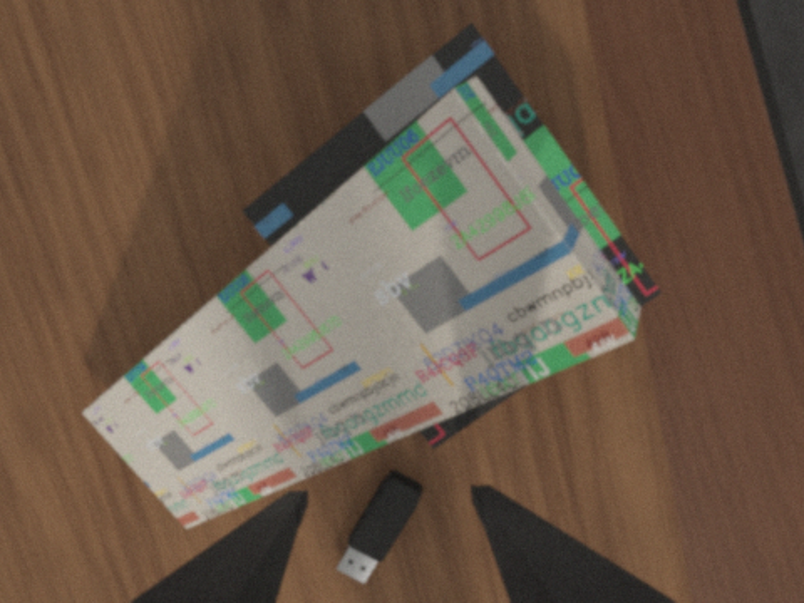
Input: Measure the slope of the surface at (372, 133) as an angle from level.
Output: 0 degrees
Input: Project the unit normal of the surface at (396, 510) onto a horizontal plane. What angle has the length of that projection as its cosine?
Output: 90 degrees
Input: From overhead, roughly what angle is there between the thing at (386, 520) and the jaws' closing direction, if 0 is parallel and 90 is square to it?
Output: 60 degrees
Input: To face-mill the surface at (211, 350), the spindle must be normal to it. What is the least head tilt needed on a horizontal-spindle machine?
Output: 62 degrees
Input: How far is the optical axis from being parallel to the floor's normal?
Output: 12 degrees
